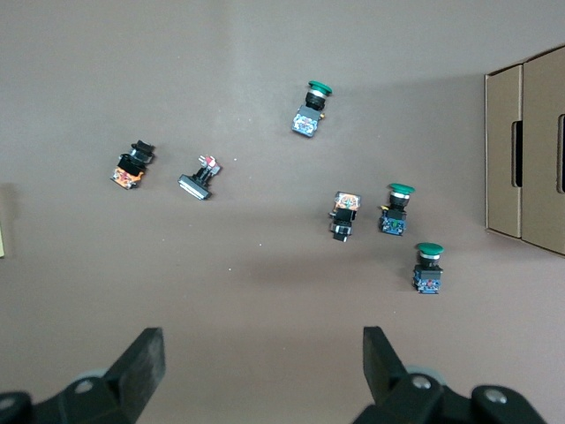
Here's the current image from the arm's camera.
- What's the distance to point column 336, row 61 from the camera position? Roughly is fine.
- 52 centimetres
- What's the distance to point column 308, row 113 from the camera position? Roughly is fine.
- 51 centimetres
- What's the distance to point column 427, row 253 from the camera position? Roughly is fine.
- 54 centimetres
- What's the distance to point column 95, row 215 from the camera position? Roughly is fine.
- 57 centimetres
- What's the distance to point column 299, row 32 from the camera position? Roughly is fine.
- 52 centimetres
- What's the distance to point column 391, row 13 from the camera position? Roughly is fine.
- 51 centimetres
